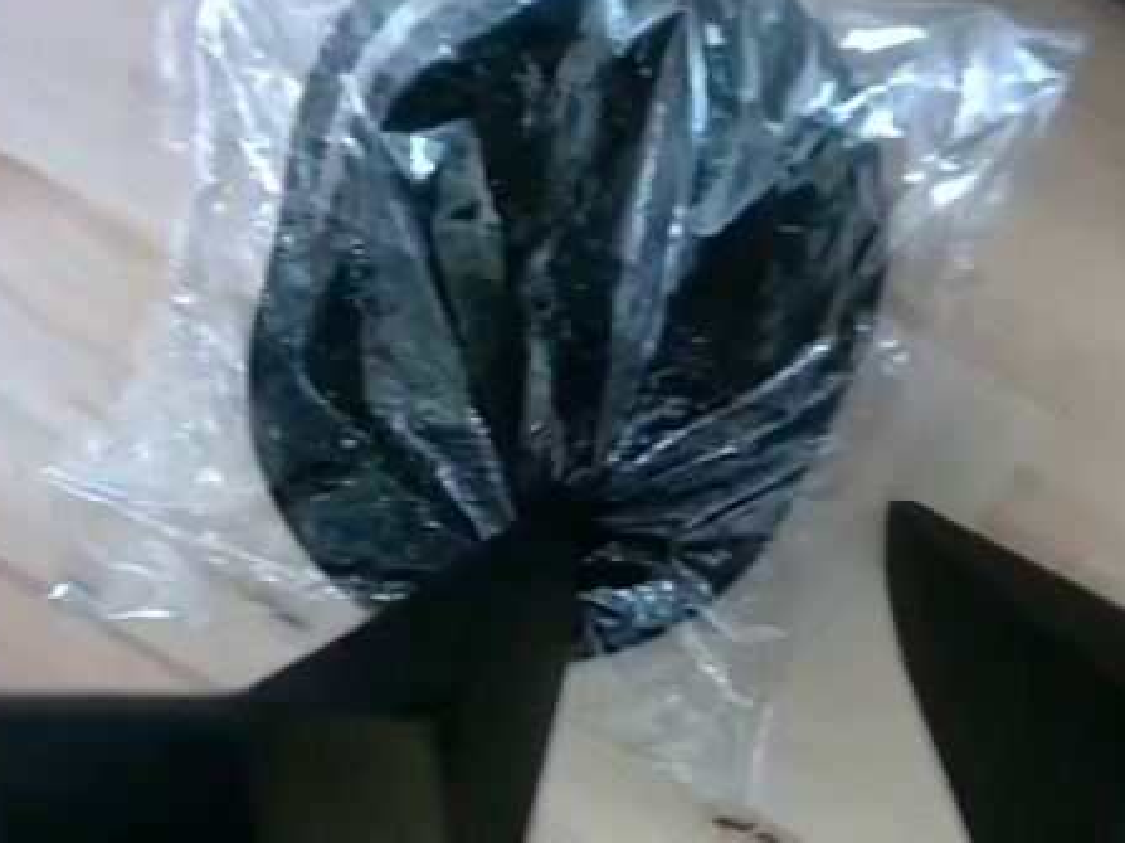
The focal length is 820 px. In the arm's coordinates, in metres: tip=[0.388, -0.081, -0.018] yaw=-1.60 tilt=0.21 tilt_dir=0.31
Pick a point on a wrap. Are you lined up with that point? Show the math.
Wrap: pixel (627, 391)
Where the gripper would land: (731, 534)
Gap right in the image ≈ -0.013 m
Gap up in the image ≈ 0.021 m
Image right, in the arm's axes = (cos(yaw), sin(yaw)) = (cos(-1.60), sin(-1.60)) = (-0.029, -1.000)
Image up, in the arm's axes = (-sin(yaw), cos(yaw)) = (1.000, -0.029)
Move = gap right * image right + gap up * image up = -0.013 * (-0.029, -1.000) + 0.021 * (1.000, -0.029) = (0.021, 0.012) m
Target = tip + move = (0.388, -0.081) + (0.021, 0.012) = (0.409, -0.069) m
Length of the move = sqrt(0.021^2 + 0.012^2) = 0.024 m
Lined up (within 0.02 m)? 0.024 >= 0.02, so no
